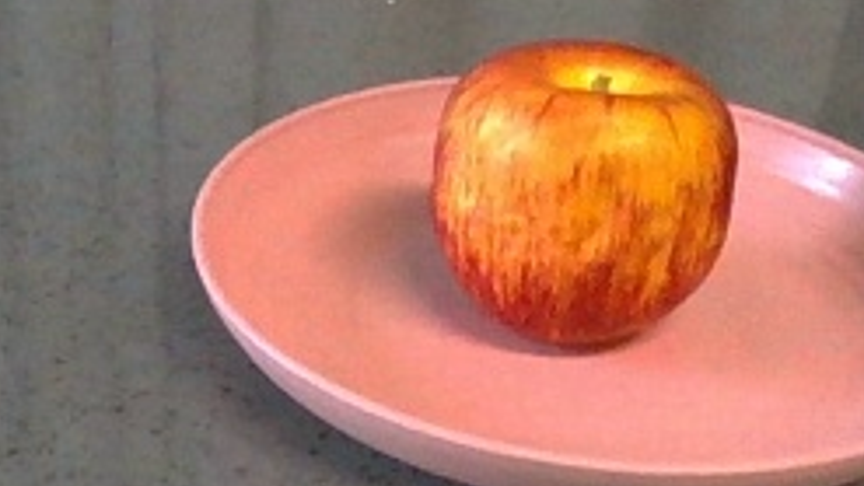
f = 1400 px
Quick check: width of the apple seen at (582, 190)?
66 mm
